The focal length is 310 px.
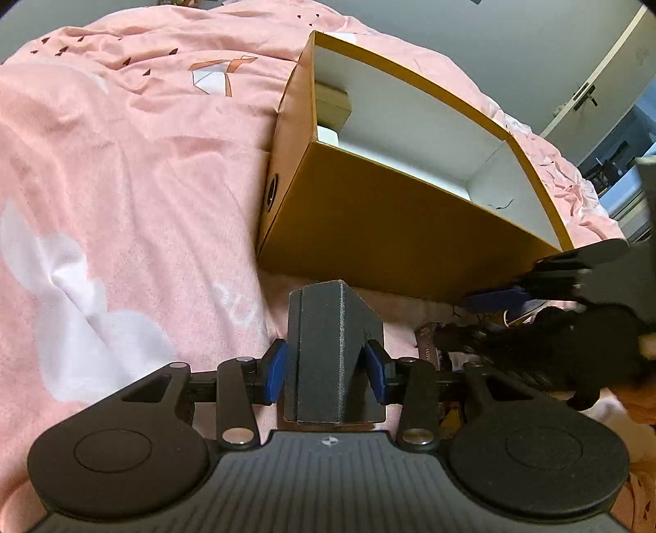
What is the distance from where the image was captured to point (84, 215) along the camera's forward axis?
4.73 inches

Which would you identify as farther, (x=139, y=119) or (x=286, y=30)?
(x=286, y=30)

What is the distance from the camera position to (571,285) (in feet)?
0.476

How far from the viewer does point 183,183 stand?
0.644 feet

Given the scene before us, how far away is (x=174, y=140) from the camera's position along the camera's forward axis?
22.0 cm

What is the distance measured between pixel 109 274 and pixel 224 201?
0.100m

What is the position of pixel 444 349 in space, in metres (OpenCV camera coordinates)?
(0.081, 0.055, 0.202)

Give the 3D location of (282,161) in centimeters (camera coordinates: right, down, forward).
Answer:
(-3.1, -7.4, 19.2)

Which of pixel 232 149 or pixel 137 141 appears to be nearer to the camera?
pixel 137 141

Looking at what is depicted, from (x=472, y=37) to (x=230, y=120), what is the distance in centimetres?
194.2

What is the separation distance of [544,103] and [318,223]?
2178mm

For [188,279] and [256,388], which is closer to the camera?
[256,388]

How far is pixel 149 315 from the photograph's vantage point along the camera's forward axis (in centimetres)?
12.5

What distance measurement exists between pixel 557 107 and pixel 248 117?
2.169m

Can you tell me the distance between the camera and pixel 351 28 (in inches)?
25.47

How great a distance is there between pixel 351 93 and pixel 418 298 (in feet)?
0.770

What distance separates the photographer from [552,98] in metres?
1.354

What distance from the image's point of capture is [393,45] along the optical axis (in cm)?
49.6

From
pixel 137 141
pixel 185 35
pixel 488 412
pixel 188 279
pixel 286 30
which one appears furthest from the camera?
pixel 286 30

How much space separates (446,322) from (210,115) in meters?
0.307

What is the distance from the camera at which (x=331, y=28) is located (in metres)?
0.600

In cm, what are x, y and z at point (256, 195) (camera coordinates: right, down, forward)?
(-5.7, -6.0, 22.8)

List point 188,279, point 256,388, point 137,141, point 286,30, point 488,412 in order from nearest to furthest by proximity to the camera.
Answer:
1. point 488,412
2. point 256,388
3. point 188,279
4. point 137,141
5. point 286,30
